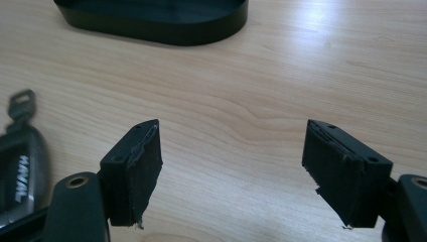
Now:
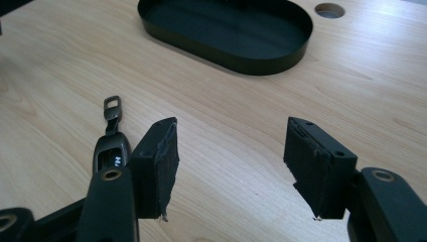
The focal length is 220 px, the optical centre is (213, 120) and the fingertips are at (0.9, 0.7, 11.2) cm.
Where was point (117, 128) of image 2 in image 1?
[26, 124]
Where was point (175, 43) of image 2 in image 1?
[103, 29]
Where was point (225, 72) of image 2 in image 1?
[163, 47]
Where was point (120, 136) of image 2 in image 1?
[28, 132]
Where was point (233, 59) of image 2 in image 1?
[171, 31]
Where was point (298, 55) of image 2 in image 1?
[242, 16]
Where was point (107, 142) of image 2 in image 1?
[7, 140]
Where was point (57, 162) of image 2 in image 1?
out of view
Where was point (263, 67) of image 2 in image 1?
[205, 33]
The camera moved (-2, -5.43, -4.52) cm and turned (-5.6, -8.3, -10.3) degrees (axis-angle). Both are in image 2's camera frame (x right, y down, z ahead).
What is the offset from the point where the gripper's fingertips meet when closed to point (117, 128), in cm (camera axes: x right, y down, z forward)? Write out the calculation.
Match in image 1: (26, 124)
Lens distortion: small
Corrected for the turn = (26, 124) rotated by (5.6, 8.3, 10.3) degrees = (77, 75)
Parallax in y = 75 - 128 = -53 px
Pixels from centre = 75 - 120 = -45 px
Depth = (focal length * move down - pixels from centre * move ahead) / parallax = (220 * (-5.43) - (-45) * (-4.52)) / (-53) = (-1194.6 - 203.4) / (-53) = -1398 / (-53) = 26.4 cm
Right of the camera = (x - centre x) * depth / focal length = (117 - 213) * 26.4 / 220 = -11.5 cm
Down from the camera = (y - centre y) * depth / focal length = (128 - 120) * 26.4 / 220 = 1.0 cm
Offset = (right, down, depth) - fingertips = (-11.5, 1.0, 26.4) - (0.9, 0.7, 11.2) = (-12.4, 0.3, 15.2) cm
Between the fingers? no
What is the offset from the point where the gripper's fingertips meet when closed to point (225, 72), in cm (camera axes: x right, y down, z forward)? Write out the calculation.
Match in image 1: (163, 47)
Lens distortion: small
Corrected for the turn = (163, 47) rotated by (5.6, 8.3, 10.3) degrees = (210, 19)
Parallax in y = 19 - 72 = -53 px
Pixels from centre = 19 - 120 = -101 px
Depth = (focal length * move down - pixels from centre * move ahead) / parallax = (220 * (-5.43) - (-101) * (-4.52)) / (-53) = (-1194.6 - 456.52) / (-53) = -1651.12 / (-53) = 31.2 cm
Right of the camera = (x - centre x) * depth / focal length = (225 - 213) * 31.2 / 220 = 1.7 cm
Down from the camera = (y - centre y) * depth / focal length = (72 - 120) * 31.2 / 220 = -6.8 cm
Offset = (right, down, depth) - fingertips = (1.7, -6.8, 31.2) - (0.9, 0.7, 11.2) = (0.8, -7.5, 20.0) cm
Between the fingers? no
